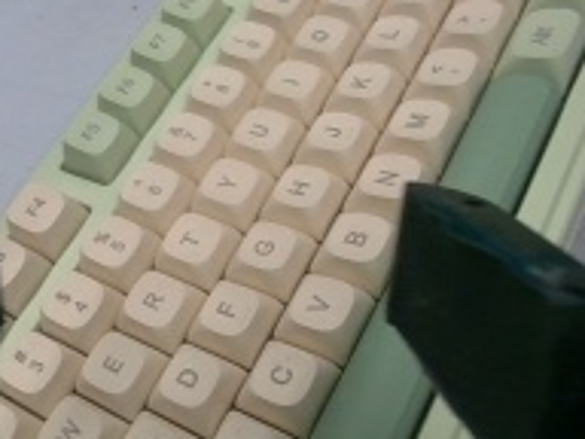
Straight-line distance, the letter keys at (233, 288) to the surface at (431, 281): 6 cm.
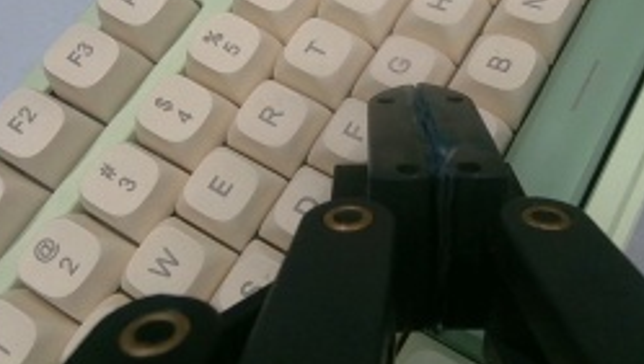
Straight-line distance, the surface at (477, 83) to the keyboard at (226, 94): 6 cm.
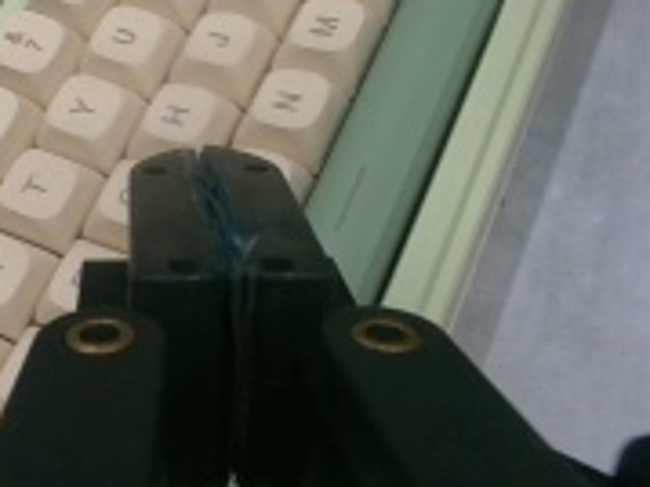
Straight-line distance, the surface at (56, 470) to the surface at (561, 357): 12 cm.
